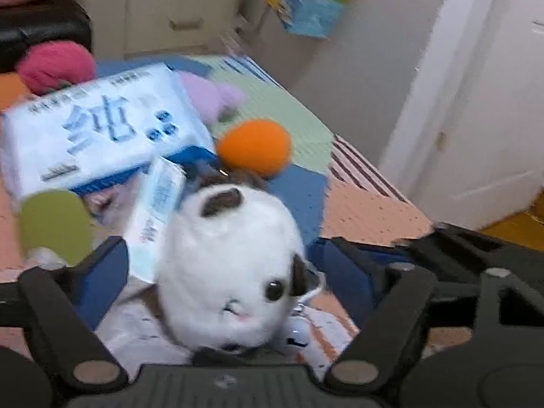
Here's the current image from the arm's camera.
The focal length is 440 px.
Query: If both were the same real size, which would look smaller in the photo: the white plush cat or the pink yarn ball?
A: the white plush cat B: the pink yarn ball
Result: B
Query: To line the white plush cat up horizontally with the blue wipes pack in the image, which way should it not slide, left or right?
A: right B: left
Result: A
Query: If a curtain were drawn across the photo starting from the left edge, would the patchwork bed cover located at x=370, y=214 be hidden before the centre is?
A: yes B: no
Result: B
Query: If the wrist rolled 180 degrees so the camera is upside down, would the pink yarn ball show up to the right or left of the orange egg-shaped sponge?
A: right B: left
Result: A
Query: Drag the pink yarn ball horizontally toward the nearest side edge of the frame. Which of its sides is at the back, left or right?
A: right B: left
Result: A
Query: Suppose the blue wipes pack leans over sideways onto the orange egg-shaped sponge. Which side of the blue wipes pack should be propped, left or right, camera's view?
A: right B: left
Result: A
